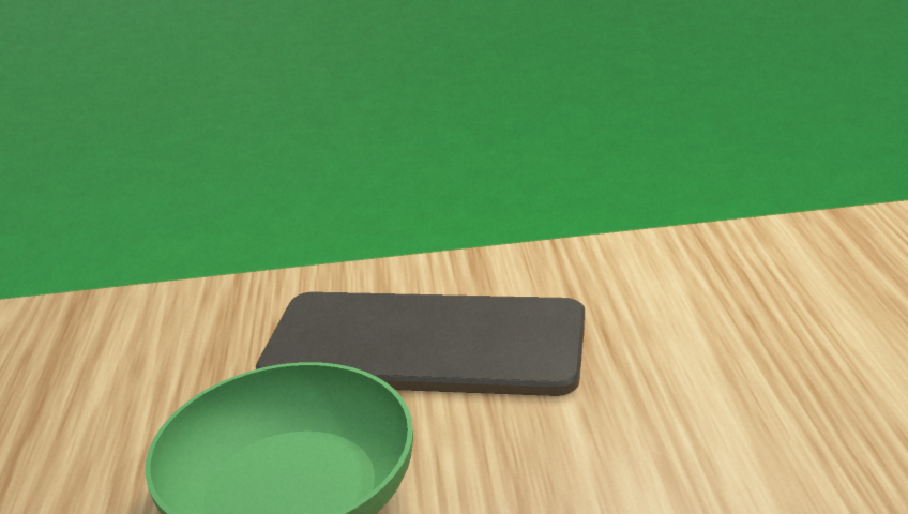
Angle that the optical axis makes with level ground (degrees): 29
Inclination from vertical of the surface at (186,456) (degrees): 41
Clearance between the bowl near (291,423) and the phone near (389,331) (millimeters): 24
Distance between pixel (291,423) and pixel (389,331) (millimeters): 79
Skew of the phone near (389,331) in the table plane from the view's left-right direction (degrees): 9
